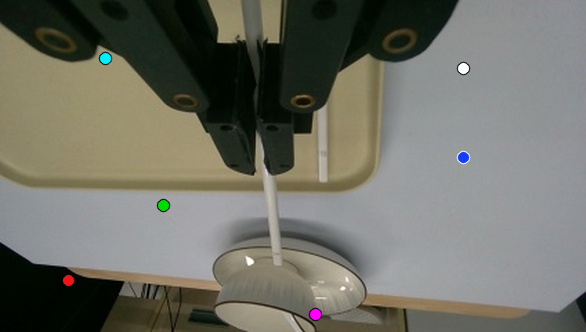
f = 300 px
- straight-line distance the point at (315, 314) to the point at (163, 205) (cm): 20.1
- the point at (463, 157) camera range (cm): 21.2
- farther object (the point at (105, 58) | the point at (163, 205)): point at (163, 205)
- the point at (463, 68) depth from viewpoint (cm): 16.8
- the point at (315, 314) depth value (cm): 31.8
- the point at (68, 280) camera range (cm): 106.8
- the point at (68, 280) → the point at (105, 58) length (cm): 120.7
